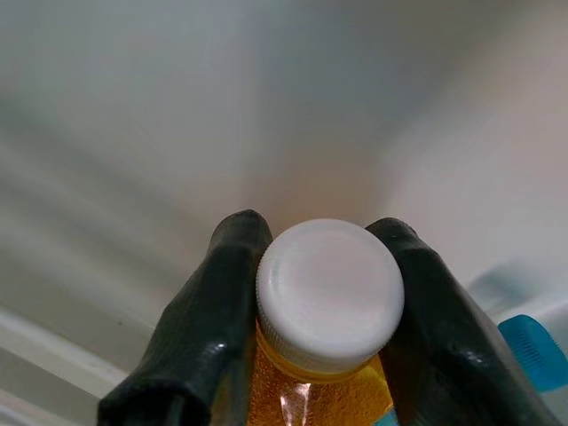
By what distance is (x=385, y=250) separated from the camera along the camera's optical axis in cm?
7.1

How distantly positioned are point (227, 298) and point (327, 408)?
0.160 feet

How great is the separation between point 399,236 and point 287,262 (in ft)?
0.097

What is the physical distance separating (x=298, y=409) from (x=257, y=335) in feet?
0.105

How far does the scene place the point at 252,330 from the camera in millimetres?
65

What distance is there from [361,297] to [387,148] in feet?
0.145

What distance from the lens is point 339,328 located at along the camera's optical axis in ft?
0.206

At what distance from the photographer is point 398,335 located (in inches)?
2.64

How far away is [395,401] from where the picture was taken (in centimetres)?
6.7

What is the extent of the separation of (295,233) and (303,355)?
23mm

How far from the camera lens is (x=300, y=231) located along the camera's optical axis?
0.073m

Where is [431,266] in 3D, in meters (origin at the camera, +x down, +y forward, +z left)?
(0.011, 0.069, -0.029)

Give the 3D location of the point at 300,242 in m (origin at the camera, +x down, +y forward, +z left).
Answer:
(0.006, 0.071, -0.003)

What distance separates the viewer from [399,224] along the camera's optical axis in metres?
0.088

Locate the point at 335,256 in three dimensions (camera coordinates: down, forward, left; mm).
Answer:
(9, 69, -10)

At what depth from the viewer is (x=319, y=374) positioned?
6.9cm

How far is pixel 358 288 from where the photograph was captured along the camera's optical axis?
6.6cm

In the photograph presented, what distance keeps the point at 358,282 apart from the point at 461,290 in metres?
0.019
